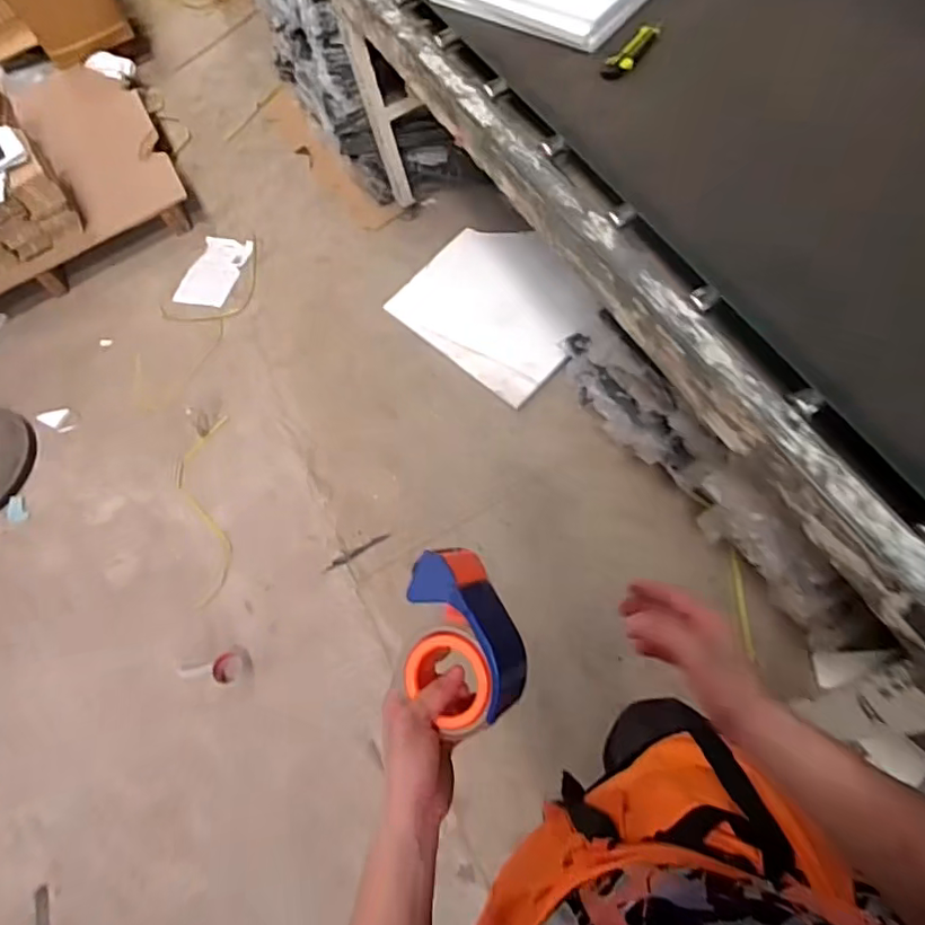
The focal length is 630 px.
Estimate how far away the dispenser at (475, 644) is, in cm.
52.7
